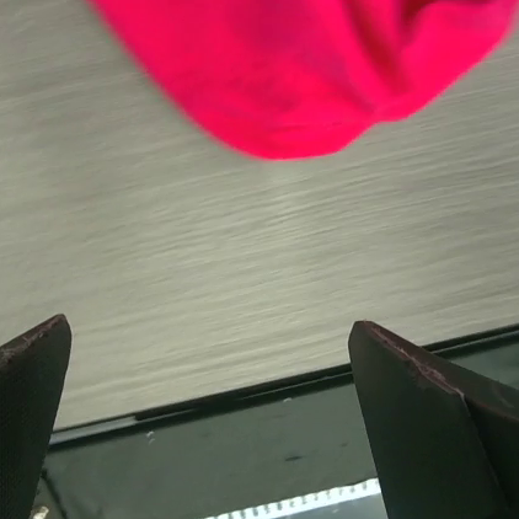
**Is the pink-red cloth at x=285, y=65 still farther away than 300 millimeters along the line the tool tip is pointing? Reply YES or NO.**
NO.

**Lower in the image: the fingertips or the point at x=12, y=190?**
The fingertips.

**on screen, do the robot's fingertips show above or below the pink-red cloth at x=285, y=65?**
Below.

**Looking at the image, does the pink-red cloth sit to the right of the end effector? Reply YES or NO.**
YES.

